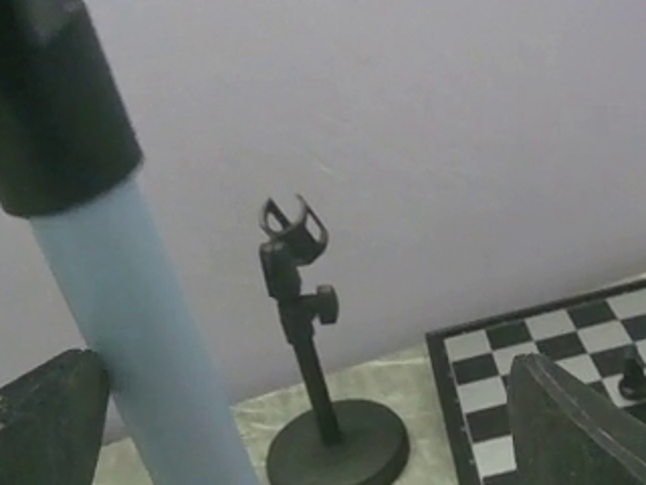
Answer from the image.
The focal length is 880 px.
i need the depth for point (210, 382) About 16.3 centimetres
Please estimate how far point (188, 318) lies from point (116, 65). About 58.5 centimetres
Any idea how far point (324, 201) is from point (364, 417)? About 19.4 centimetres
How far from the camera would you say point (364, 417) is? About 70.4 centimetres
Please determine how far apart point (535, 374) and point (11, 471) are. About 7.4 centimetres
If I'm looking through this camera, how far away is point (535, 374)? About 13.0 centimetres
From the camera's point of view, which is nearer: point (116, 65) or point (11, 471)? Point (11, 471)
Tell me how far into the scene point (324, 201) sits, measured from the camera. About 77.8 centimetres
